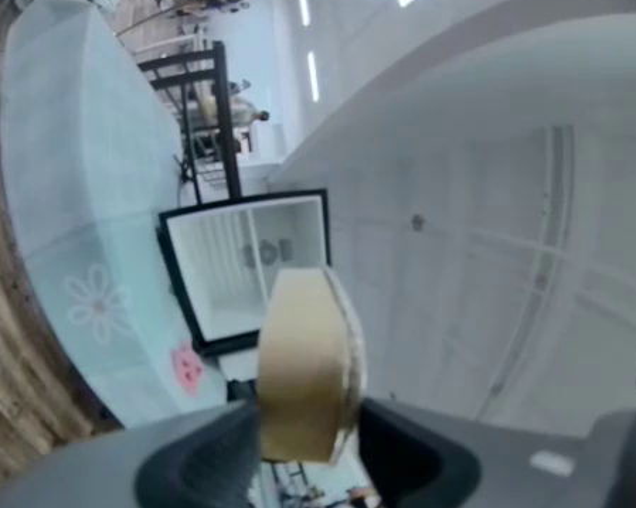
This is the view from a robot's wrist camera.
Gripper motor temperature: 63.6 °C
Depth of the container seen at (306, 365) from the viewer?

8.4 centimeters

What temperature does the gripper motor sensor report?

63.6 °C

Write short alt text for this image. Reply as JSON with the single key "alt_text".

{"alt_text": "Fisheye wrist-camera view of a gripper holding a tan object, with a black-framed white bin and a pale blue flower-patterned cloth behind it."}

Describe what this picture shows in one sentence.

A sideways fisheye view shows a gripper holding a tan object in a white-walled room, near an open black-rimmed white compartment and a surface covered in pale blue cloth with a flower and a pink shape on it.

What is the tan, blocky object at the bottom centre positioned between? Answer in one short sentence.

It is between the two dark jaws of the gripper.

